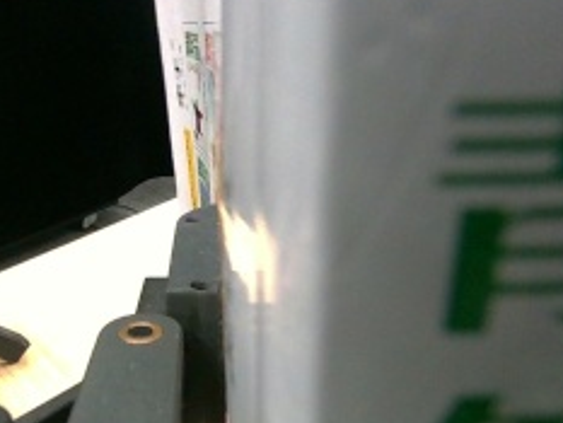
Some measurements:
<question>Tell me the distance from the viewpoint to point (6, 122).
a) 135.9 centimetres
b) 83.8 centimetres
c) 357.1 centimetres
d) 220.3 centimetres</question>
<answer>a) 135.9 centimetres</answer>
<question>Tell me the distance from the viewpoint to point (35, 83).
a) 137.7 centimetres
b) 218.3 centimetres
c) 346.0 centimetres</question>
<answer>a) 137.7 centimetres</answer>
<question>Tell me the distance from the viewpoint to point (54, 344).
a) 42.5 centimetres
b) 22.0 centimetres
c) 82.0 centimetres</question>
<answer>a) 42.5 centimetres</answer>
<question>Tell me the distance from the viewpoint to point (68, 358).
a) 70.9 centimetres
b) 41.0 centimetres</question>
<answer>b) 41.0 centimetres</answer>
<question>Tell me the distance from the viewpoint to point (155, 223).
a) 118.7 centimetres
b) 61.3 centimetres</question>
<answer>b) 61.3 centimetres</answer>
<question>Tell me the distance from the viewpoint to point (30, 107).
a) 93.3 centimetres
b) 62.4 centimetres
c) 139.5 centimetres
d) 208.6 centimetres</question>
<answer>c) 139.5 centimetres</answer>
